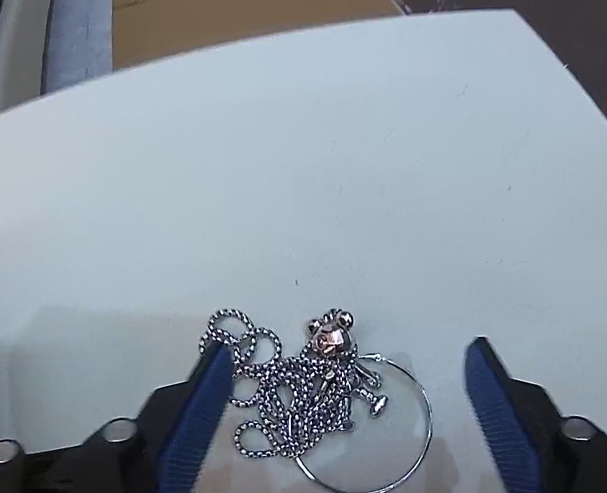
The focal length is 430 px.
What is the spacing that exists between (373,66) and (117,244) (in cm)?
15.0

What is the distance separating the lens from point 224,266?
15.7 cm

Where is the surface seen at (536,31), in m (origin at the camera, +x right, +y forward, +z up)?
(0.388, 0.585, 0.367)

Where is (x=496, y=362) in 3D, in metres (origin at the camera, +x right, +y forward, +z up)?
(0.045, 0.092, -0.028)

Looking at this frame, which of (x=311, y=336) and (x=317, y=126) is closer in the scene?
(x=311, y=336)

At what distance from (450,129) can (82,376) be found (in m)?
0.191

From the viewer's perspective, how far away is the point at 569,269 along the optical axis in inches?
6.61

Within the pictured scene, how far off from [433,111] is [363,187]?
0.061 meters

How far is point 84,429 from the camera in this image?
127 mm

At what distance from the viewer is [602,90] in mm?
505

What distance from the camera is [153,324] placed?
146mm

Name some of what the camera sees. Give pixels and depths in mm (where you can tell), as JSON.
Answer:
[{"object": "small pinkish charm", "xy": [330, 336], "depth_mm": 146}, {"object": "thin silver hoop", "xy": [401, 429]}, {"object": "white table", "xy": [348, 178], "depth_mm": 177}, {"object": "tangled silver chain necklace", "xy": [291, 394]}]

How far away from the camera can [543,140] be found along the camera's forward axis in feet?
0.646

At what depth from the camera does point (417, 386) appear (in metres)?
0.144

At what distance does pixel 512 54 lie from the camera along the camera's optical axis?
224 millimetres

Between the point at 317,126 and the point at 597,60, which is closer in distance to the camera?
the point at 317,126

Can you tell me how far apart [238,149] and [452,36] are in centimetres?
15.1

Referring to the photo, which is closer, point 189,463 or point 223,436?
point 189,463
